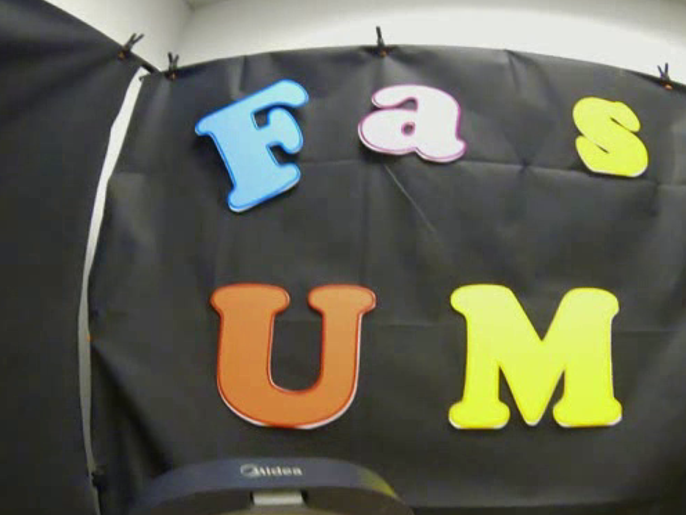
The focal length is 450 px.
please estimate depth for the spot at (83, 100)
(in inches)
32.7 inches.
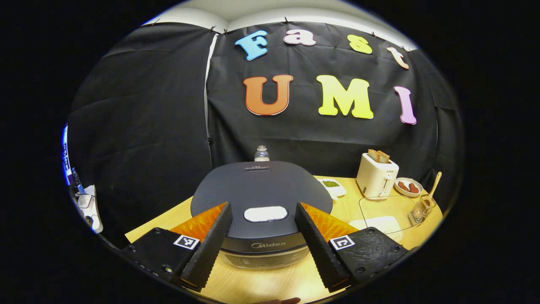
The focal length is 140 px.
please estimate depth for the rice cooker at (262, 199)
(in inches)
7.0 inches.
